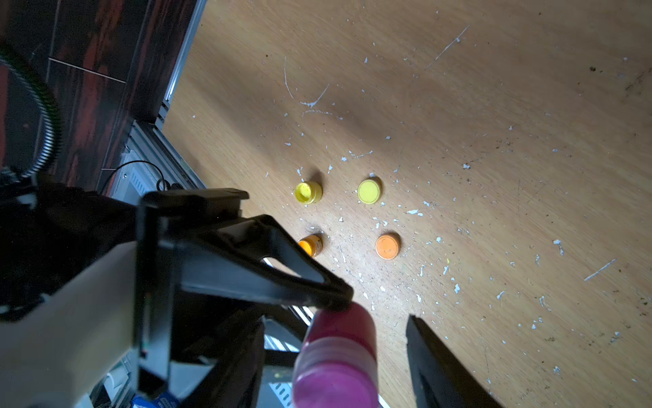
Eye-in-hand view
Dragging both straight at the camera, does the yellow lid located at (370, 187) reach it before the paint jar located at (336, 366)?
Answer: No
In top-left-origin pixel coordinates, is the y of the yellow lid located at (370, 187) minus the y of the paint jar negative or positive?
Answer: Negative
